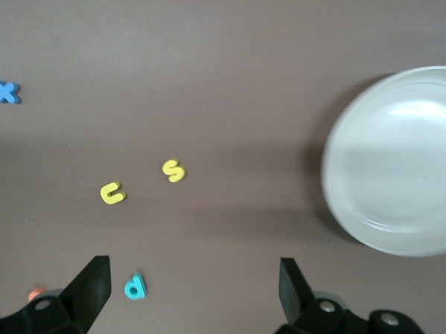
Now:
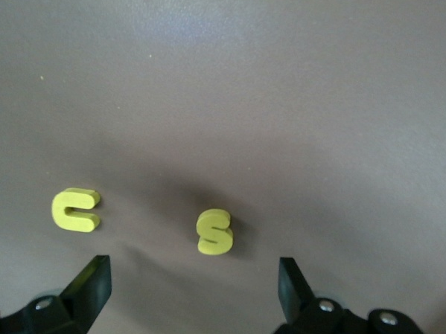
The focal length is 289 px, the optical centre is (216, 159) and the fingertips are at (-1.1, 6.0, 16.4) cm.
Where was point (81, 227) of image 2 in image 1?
[117, 199]
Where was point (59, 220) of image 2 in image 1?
[106, 200]
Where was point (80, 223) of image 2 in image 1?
[116, 197]
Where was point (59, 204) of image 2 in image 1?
[104, 192]
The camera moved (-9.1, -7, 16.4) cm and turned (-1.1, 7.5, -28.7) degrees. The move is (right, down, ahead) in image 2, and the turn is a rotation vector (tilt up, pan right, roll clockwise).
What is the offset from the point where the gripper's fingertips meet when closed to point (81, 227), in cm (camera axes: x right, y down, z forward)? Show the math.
In image 1: (117, 199)
Lens distortion: small
Without the rotation = (117, 199) rotated by (1.1, -7.5, 28.7) degrees = (68, 131)
Parallax in y = 131 - 227 = -96 px
Pixels from centre = 131 - 159 = -28 px
Depth = (focal length * move down - pixels from centre * move ahead) / parallax = (289 * (-7) - (-28) * 16.4) / (-96) = (-2023 - (-459.2)) / (-96) = -1563.8 / (-96) = 16.3 cm
Right of the camera = (x - centre x) * depth / focal length = (81 - 216) * 16.3 / 289 = -7.6 cm
Down from the camera = (y - centre y) * depth / focal length = (227 - 159) * 16.3 / 289 = 3.8 cm
From the fingertips = (right, down, depth) - fingertips = (-7.6, 3.8, 16.3) - (-1.1, 6.0, 16.4) = (-6.5, -2.2, -0.1) cm
Between the fingers? no
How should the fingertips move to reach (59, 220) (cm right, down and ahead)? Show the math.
In image 1: (106, 200)
Lens distortion: small
Without the rotation = (106, 200) rotated by (1.1, -7.5, 28.7) degrees = (56, 126)
Parallax in y = 126 - 220 = -94 px
Pixels from centre = 126 - 159 = -33 px
Depth = (focal length * move down - pixels from centre * move ahead) / parallax = (289 * (-7) - (-33) * 16.4) / (-94) = (-2023 - (-541.2)) / (-94) = -1481.8 / (-94) = 15.8 cm
Right of the camera = (x - centre x) * depth / focal length = (59 - 216) * 15.8 / 289 = -8.6 cm
Down from the camera = (y - centre y) * depth / focal length = (220 - 159) * 15.8 / 289 = 3.3 cm
From the fingertips = (right, down, depth) - fingertips = (-8.6, 3.3, 15.8) - (-1.1, 6.0, 16.4) = (-7.5, -2.7, -0.6) cm
Between the fingers? no
